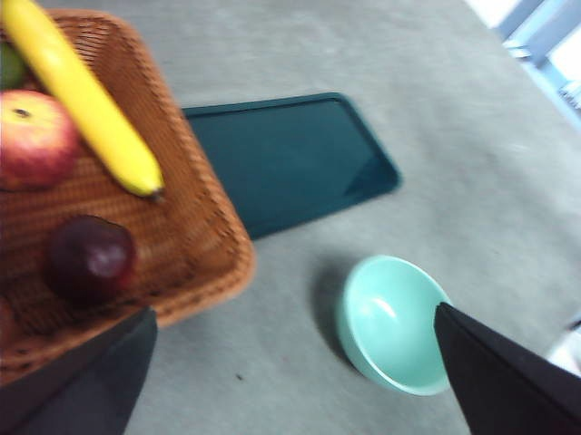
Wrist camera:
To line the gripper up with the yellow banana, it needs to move 204mm to the left.
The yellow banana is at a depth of 326mm.
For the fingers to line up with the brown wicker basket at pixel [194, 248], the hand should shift 89mm to the left.
